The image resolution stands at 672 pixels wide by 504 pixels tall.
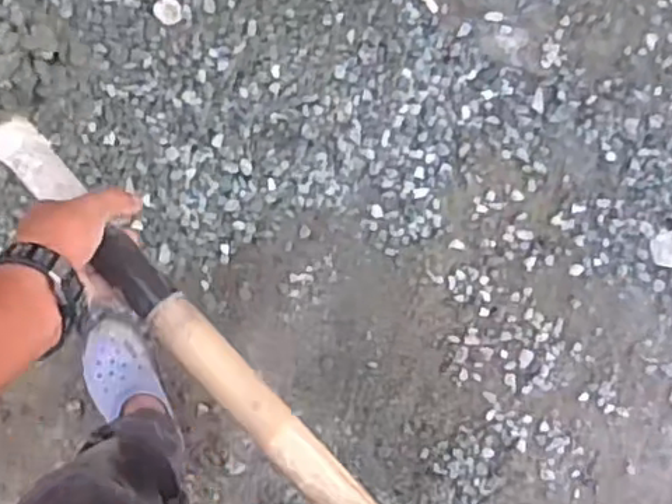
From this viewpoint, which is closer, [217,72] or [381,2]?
[217,72]

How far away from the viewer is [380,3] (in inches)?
58.64

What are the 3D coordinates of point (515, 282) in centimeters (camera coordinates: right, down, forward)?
(34.2, 6.1, 156.0)

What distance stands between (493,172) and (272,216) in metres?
0.444

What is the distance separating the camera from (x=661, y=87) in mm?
1546

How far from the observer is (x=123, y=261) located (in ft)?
1.968

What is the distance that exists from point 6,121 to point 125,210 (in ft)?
0.452

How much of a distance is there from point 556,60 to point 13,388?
45.30 inches

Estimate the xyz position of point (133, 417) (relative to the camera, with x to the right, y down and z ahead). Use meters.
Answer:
(-0.313, 0.256, 1.196)

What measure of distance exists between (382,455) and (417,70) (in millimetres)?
714

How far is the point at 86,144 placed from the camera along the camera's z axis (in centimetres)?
127.0

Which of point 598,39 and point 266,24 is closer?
point 266,24

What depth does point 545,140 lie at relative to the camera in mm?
1582

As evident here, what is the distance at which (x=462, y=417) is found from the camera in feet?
4.894

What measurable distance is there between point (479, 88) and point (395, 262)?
365 mm

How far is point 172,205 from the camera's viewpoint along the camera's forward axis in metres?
1.376

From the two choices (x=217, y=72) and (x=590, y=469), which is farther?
(x=590, y=469)

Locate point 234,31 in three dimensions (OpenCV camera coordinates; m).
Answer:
(-0.171, -0.361, 1.344)

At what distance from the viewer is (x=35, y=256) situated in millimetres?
492

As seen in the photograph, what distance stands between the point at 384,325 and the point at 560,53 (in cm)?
59.5

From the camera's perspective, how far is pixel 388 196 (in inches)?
59.66
